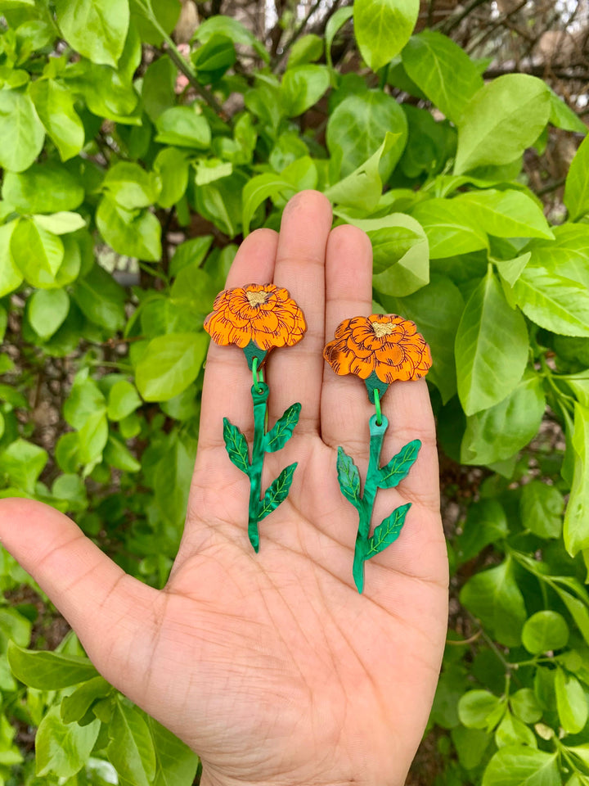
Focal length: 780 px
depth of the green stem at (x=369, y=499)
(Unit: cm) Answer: Estimated at 25.2 cm.
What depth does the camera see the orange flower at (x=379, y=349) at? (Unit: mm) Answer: 251 mm.
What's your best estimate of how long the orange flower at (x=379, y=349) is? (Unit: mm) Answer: It comes to about 34 mm.
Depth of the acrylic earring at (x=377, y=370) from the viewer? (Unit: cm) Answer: Its depth is about 25.4 cm.
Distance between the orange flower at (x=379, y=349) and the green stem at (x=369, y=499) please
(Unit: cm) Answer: It's about 4.8 cm.
